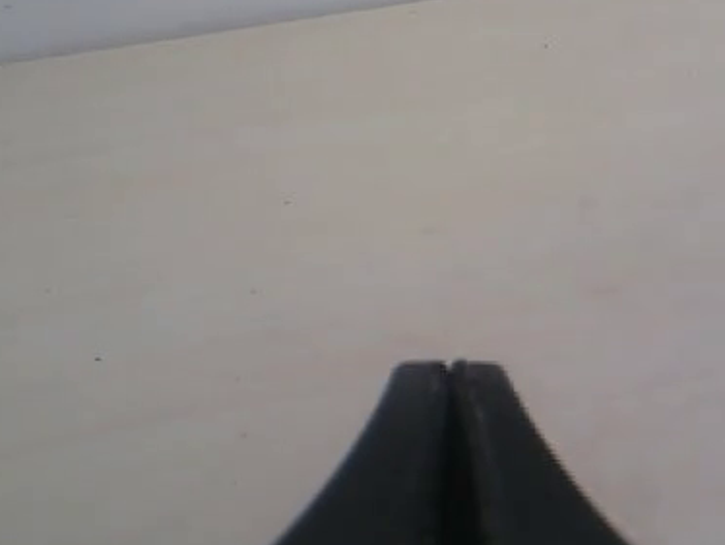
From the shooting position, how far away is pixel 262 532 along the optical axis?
1.189 ft

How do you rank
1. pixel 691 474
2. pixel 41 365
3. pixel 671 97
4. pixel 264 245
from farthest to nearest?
1. pixel 671 97
2. pixel 264 245
3. pixel 41 365
4. pixel 691 474

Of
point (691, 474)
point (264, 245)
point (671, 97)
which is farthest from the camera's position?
point (671, 97)

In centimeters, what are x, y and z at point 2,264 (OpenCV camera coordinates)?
(-16.9, -0.5, 47.5)

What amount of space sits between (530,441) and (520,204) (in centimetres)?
38.5

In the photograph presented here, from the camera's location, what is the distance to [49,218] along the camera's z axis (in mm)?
496

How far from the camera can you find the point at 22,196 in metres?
0.511

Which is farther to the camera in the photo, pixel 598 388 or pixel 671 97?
pixel 671 97

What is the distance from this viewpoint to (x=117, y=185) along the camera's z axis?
0.511 meters

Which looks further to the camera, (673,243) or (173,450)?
(673,243)

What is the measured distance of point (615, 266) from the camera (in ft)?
1.435

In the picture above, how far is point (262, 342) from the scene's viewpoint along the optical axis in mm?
425

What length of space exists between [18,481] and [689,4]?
0.474 m

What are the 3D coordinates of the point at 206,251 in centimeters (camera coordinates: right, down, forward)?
(-7.5, -1.1, 46.9)

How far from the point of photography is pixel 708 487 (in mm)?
356

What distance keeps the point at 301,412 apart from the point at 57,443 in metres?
0.095

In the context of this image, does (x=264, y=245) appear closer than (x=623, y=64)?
Yes

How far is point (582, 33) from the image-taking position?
58.1 centimetres

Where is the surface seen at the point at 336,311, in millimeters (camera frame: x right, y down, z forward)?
(-11, 17, 434)

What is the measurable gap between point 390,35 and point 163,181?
0.180 metres

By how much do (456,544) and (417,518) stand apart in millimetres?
21

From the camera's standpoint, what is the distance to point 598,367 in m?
0.398

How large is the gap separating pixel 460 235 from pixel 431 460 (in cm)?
37.2
